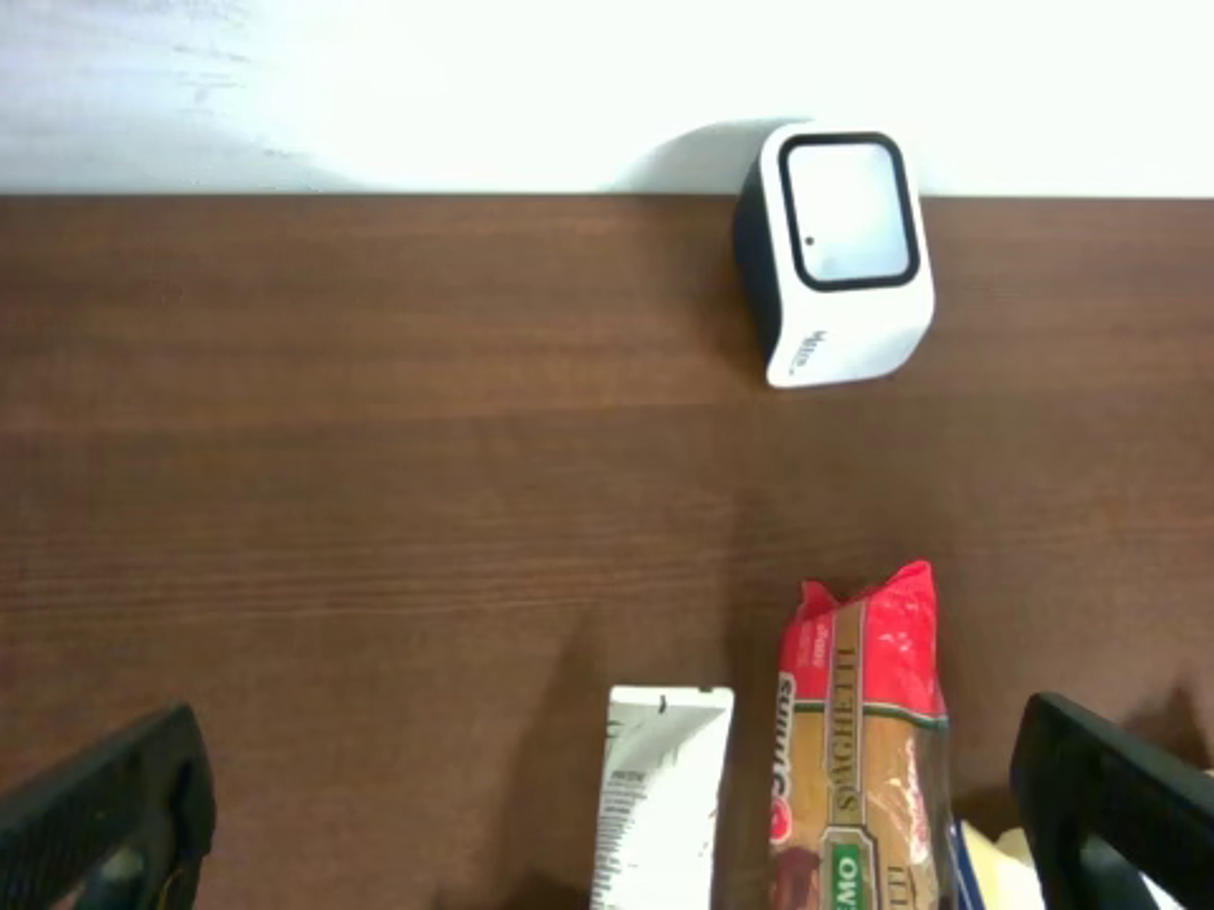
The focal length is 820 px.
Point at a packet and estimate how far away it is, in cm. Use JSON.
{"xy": [858, 762], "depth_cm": 34.7}
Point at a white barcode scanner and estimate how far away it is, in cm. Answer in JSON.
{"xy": [830, 251], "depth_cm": 44.2}
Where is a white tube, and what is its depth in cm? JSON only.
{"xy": [668, 721], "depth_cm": 34.5}
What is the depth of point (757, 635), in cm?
42.1
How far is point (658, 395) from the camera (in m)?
0.470
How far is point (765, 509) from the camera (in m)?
0.451
